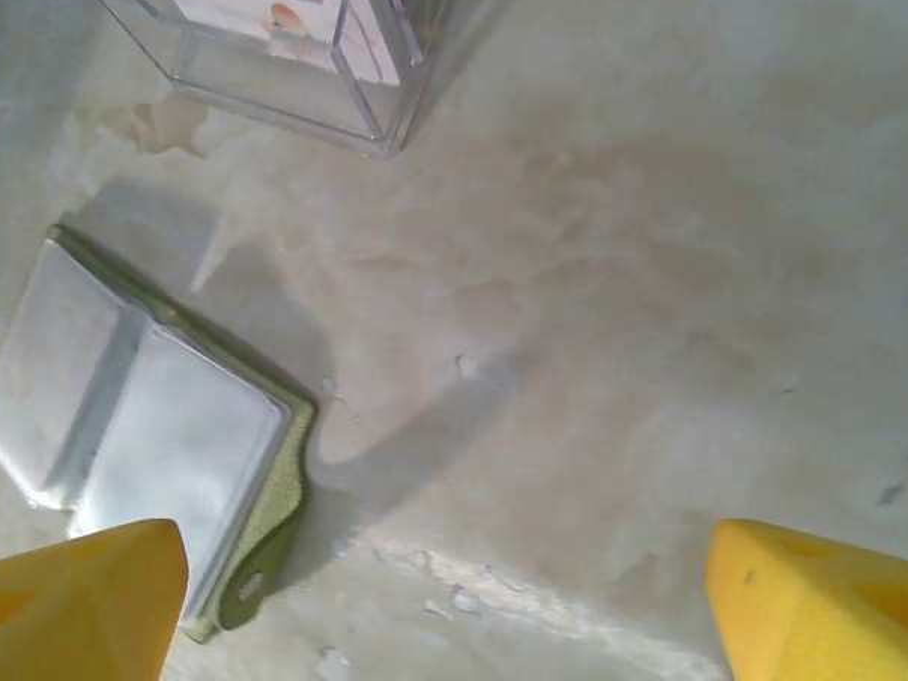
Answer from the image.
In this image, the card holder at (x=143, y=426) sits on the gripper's left.
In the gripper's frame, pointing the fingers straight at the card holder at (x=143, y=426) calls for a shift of 12 centimeters to the left and 6 centimeters down.
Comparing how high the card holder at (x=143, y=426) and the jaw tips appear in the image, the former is higher.
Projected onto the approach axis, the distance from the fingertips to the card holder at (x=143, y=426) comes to 12 centimeters.
